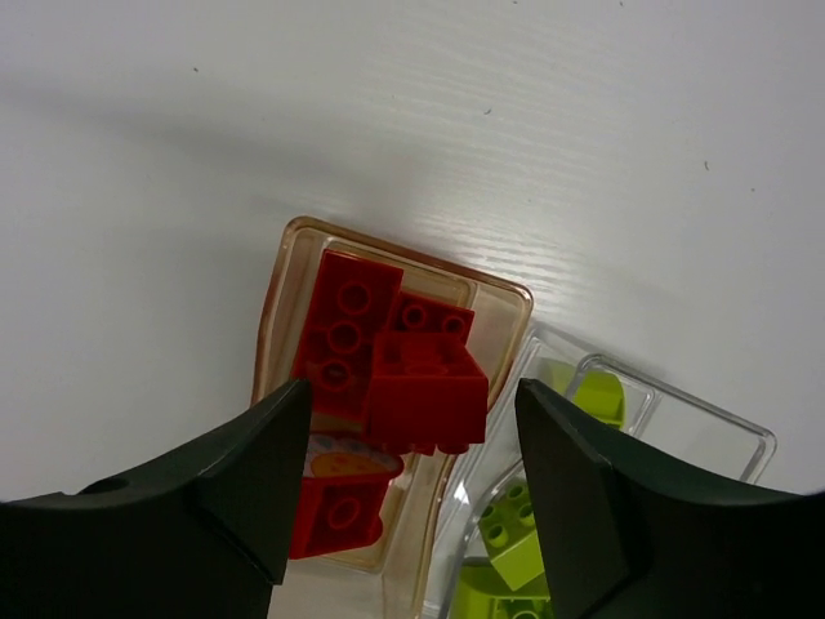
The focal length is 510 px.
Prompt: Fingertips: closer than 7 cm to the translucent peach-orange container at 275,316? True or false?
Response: false

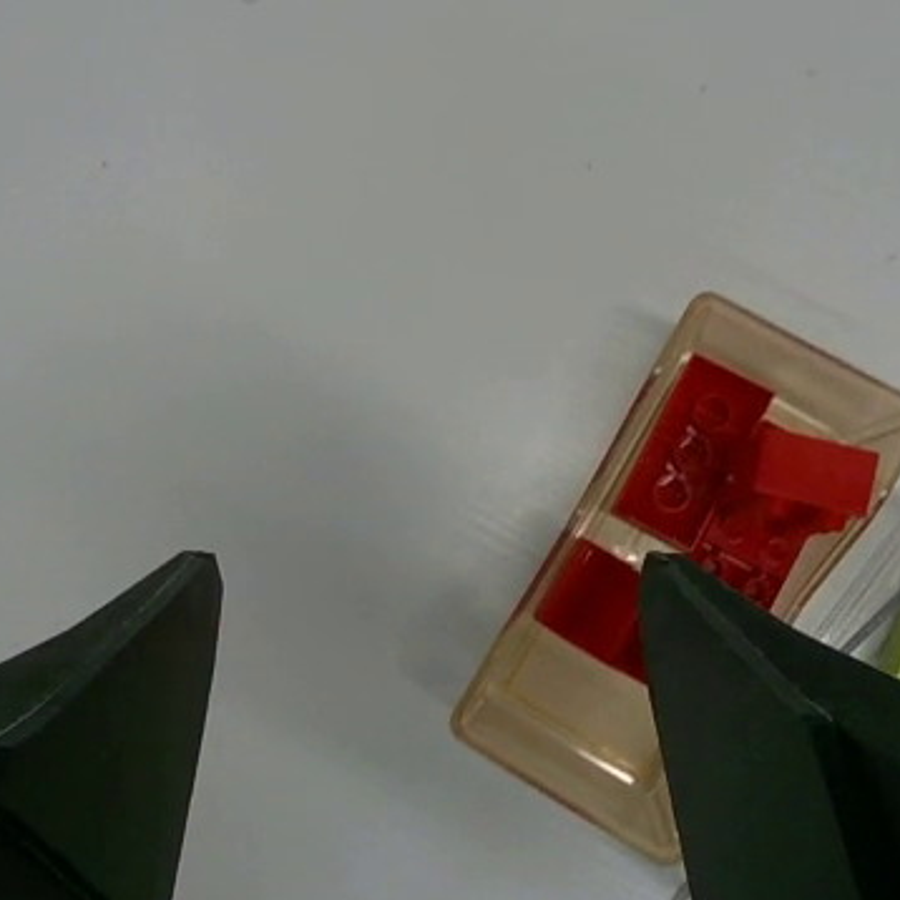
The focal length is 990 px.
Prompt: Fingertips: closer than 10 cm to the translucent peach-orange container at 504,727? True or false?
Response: false

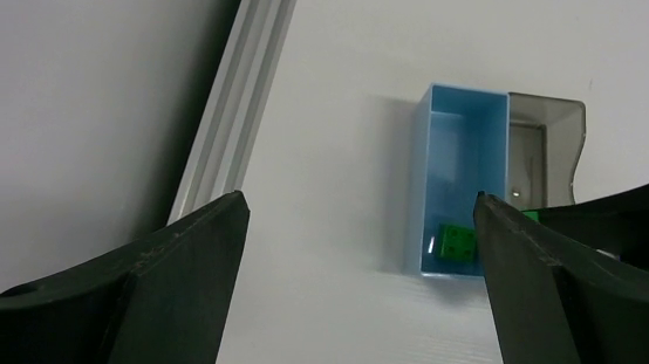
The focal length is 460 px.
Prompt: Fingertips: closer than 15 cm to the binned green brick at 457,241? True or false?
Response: false

